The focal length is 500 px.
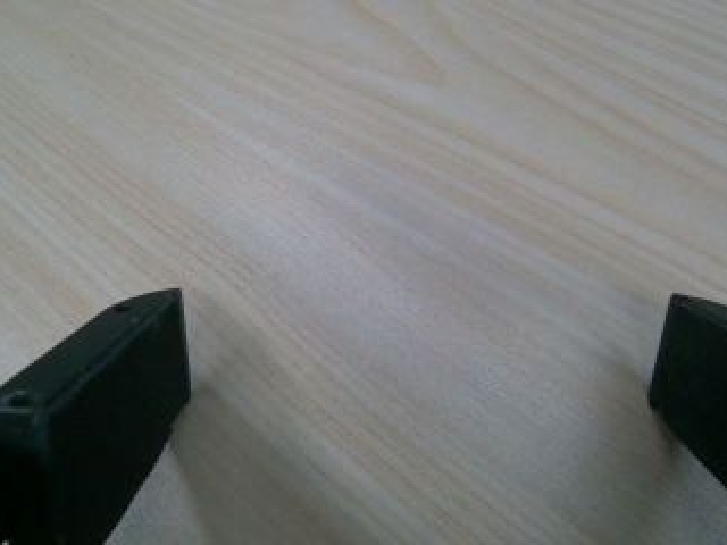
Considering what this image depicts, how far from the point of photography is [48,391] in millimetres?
52

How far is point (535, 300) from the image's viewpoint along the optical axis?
107 millimetres

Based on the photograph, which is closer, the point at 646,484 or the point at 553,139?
the point at 646,484

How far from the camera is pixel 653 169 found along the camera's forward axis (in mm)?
123

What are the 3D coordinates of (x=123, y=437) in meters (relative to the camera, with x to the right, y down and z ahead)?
(-0.031, 0.021, 0.064)

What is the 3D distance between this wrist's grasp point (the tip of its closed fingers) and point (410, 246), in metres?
0.013

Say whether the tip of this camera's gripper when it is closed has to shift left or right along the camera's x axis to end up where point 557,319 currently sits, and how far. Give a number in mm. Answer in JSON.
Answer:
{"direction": "right", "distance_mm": 31}

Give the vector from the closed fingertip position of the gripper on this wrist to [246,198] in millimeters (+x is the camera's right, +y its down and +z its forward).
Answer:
(-39, -24, 8)

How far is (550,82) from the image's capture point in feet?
0.453

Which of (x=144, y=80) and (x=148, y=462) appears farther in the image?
(x=144, y=80)

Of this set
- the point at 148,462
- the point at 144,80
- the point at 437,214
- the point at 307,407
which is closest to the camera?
the point at 148,462

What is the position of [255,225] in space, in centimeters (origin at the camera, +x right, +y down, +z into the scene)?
(-2.5, -1.1, 11.7)

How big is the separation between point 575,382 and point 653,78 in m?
0.096

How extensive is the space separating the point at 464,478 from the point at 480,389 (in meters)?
0.017

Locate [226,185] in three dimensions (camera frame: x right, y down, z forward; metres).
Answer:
(-0.034, -0.022, 0.122)

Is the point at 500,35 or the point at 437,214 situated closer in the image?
the point at 437,214

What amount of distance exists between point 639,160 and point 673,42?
0.050 metres

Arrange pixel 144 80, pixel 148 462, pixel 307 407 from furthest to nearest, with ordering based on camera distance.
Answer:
pixel 144 80, pixel 307 407, pixel 148 462

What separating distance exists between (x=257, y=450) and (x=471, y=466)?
0.132 feet

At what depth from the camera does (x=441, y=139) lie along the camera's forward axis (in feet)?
0.421

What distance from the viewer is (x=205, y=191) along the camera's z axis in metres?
0.122

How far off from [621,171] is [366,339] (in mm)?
78

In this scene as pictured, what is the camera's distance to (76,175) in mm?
125

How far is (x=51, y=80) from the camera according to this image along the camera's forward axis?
14.0 centimetres

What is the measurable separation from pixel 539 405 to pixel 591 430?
1.1 cm

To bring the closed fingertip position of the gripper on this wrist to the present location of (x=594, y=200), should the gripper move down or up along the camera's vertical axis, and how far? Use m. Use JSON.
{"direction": "up", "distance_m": 0.024}

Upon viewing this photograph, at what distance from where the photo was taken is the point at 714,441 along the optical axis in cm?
7.2
